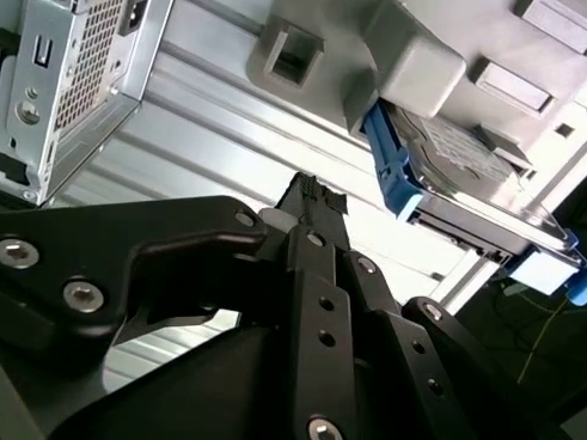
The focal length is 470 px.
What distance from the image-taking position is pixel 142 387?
6.6 centimetres

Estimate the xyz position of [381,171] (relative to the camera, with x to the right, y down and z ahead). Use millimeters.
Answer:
(46, -25, 249)

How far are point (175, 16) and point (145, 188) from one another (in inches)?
5.52

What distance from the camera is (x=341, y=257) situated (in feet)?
0.427

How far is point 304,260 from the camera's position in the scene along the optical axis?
0.366 ft

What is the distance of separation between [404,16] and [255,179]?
182 millimetres

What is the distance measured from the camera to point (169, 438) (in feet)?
0.198

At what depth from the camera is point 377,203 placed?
0.400 meters

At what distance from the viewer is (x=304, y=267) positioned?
0.108 m

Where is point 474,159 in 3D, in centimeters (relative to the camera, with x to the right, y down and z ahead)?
(10.6, -3.5, 28.2)

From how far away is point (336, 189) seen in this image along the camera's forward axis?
394 mm

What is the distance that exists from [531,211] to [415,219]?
7.5cm

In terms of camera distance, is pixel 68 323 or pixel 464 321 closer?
pixel 68 323

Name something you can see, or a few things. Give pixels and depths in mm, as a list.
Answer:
- grey holder (413,53): 196 mm
- disk (460,172): 248 mm

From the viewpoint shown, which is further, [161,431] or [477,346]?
[477,346]

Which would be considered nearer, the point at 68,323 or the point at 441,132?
the point at 68,323

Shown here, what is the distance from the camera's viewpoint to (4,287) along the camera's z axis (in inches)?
2.56

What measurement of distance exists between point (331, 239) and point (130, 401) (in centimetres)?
8.2
